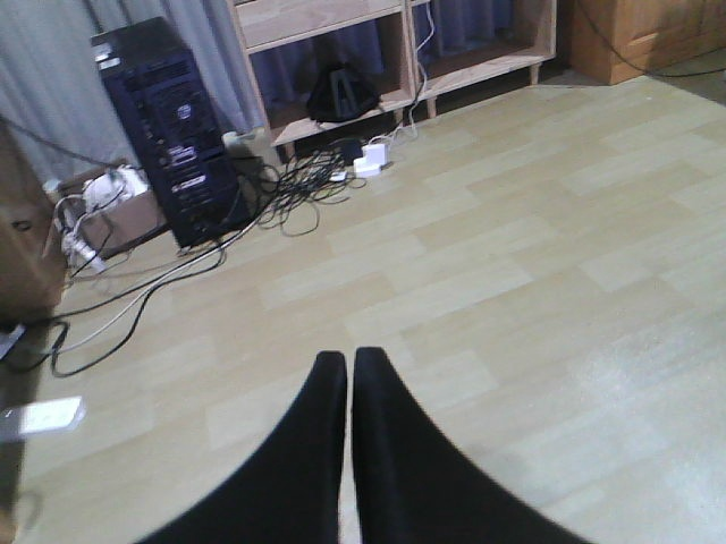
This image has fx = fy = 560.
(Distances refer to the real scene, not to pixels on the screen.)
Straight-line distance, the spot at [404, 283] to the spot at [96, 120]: 1.48 m.
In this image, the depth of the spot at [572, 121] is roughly 2.03 m.
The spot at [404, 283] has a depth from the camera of 1.54 m.
